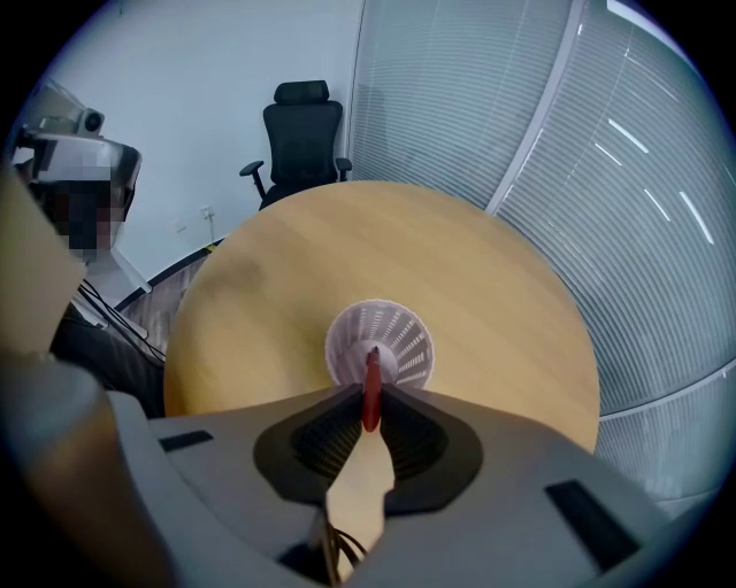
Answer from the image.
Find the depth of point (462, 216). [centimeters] 48.7
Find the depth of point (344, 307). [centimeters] 25.5
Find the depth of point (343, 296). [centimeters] 26.4
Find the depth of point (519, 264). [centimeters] 39.5
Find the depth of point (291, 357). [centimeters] 20.4
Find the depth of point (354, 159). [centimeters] 105.1
